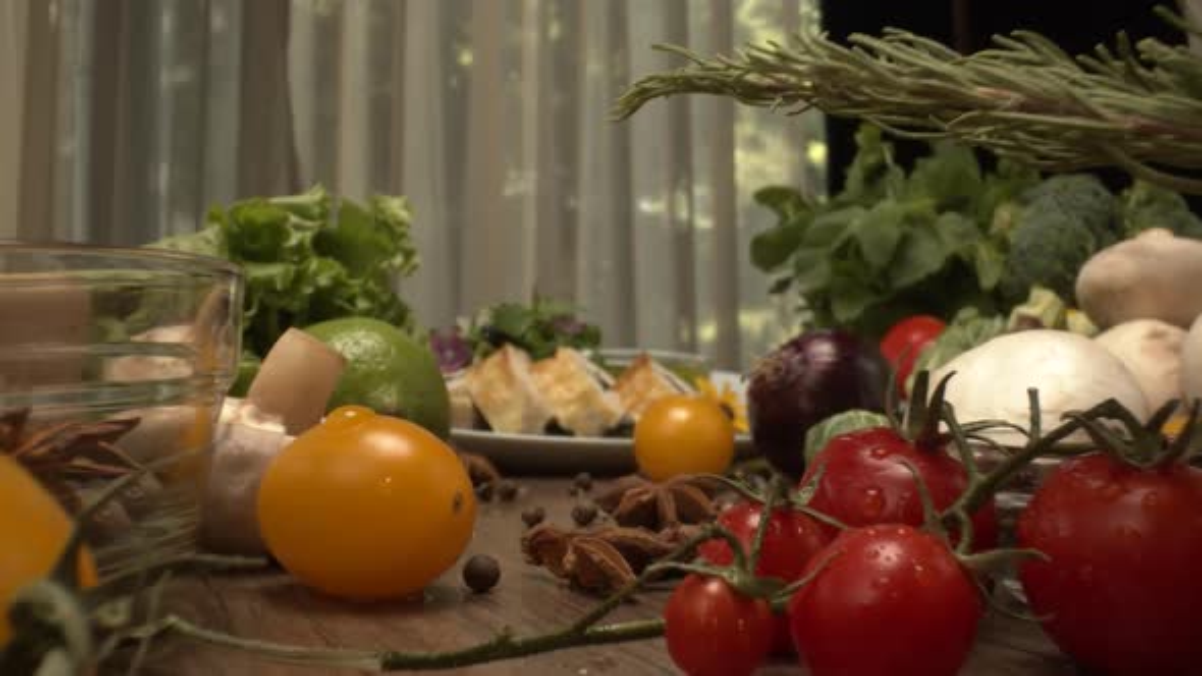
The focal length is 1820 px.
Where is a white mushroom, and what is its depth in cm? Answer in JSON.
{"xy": [1042, 371], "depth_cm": 45.9}
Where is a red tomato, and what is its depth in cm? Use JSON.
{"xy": [891, 483], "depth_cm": 33.0}
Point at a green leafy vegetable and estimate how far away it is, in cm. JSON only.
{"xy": [893, 239], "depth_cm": 77.3}
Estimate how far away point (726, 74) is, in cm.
32.6
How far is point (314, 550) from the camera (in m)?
0.364
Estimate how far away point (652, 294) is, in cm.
108.4
